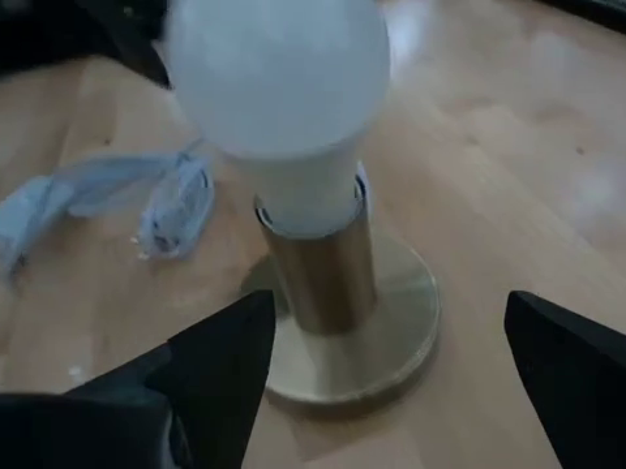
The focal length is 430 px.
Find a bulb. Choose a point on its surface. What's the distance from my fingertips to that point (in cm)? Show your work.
Where the fingertips would meet: pixel (390, 308), depth ≈ 10.9 cm
Bulb: pixel (281, 60), depth ≈ 10.1 cm
Ahead = object depth - fingertip depth = 10.1 - 10.9 = -0.8 cm
Right of the fingertips ≈ -2.7 cm
Down from the fingertips ≈ -6.0 cm
Distance = sqrt(ahead^2 + right^2 + down^2) = sqrt((-0.8)^2 + (-2.7)^2 + (-6.0)^2) = 6.6 cm
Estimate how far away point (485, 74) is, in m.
0.375
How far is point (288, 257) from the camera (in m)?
0.159
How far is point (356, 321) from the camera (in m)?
0.195
